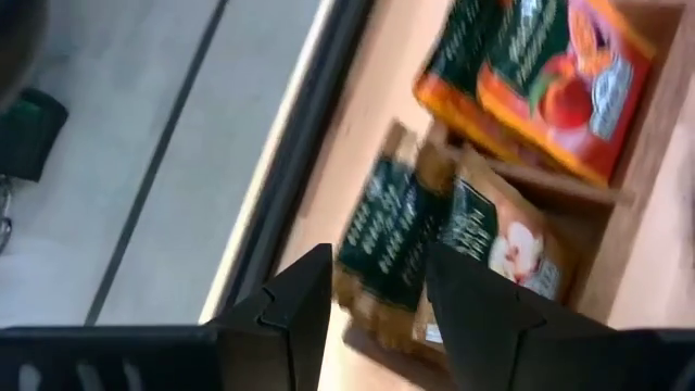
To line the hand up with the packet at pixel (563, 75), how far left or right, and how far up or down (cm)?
7 to the right, then 5 up
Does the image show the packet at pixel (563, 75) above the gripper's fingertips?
yes
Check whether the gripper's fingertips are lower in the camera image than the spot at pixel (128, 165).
yes
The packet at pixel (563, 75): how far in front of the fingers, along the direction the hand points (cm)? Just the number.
4
